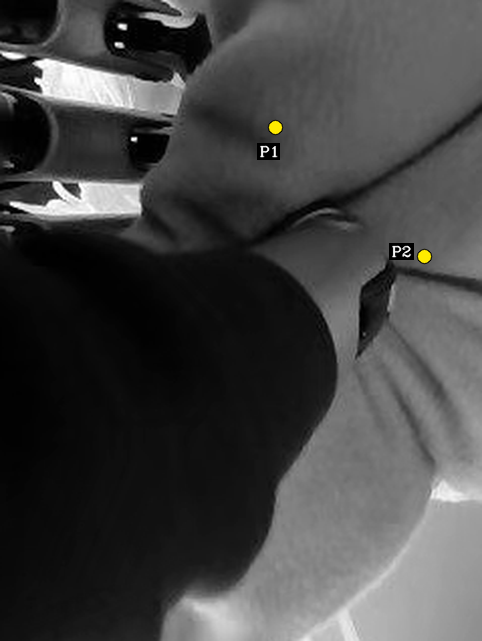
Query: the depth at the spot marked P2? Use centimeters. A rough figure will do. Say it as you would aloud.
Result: eleven centimetres
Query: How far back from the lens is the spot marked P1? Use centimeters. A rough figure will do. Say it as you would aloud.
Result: nine centimetres
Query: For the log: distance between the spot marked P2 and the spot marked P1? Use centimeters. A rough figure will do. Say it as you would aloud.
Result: four centimetres
